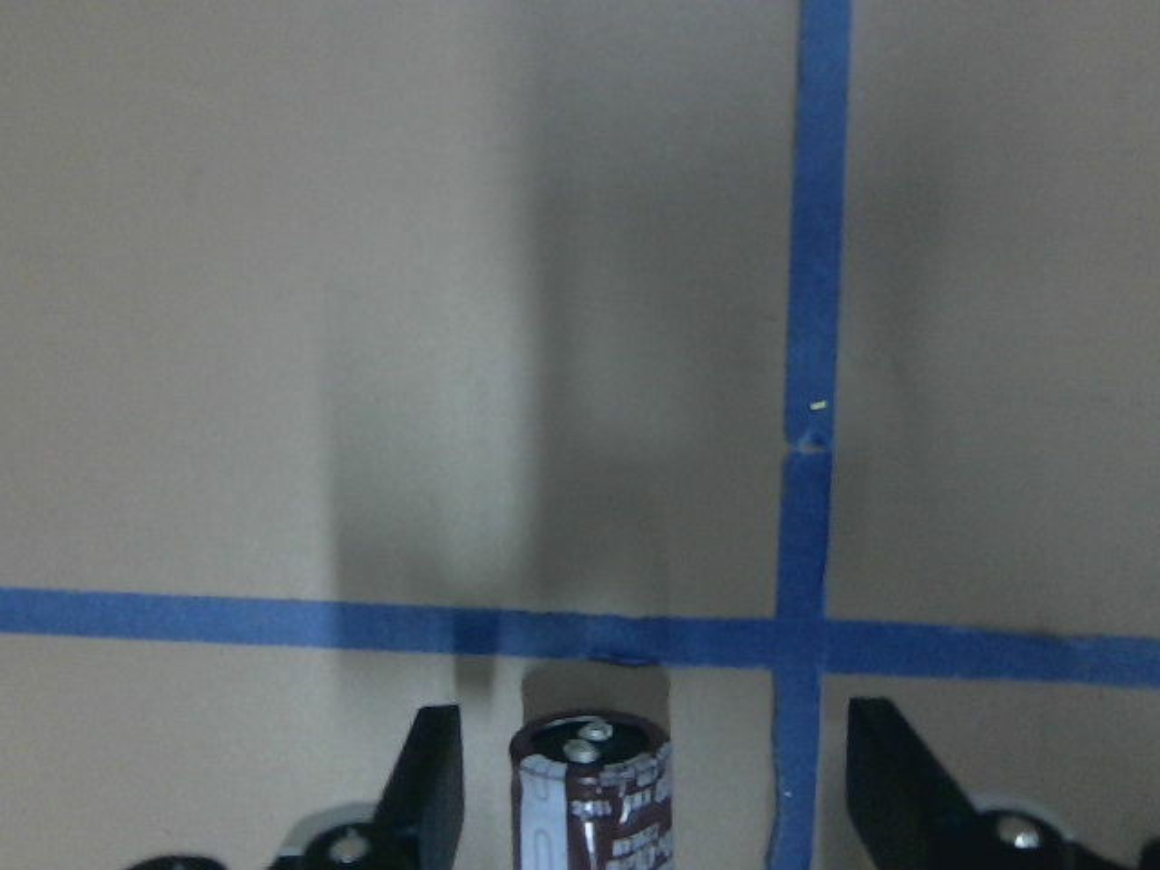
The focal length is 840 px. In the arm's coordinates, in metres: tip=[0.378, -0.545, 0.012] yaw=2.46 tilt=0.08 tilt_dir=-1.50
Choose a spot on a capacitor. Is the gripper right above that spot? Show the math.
Capacitor: at (589, 791)
Going straight down, the gripper lands at: (649, 739)
Gap right in the picture: about -0.010 m
Gap up in the picture: about -0.003 m
Picture right, in the arm's axes = (cos(yaw), sin(yaw)) = (cos(2.46), sin(2.46)) = (-0.777, 0.630)
Picture up, in the arm's axes = (-sin(yaw), cos(yaw)) = (-0.630, -0.777)
Move = gap right * picture right + gap up * picture up = -0.010 * (-0.777, 0.630) + (-0.003) * (-0.630, -0.777) = (0.010, -0.004) m
Target = tip + move = (0.378, -0.545) + (0.010, -0.004) = (0.388, -0.549) m
Length of the move = sqrt(0.010^2 + (-0.004)^2) = 0.011 m
Lined up (within 0.02 m)? 0.011 < 0.02, so yes
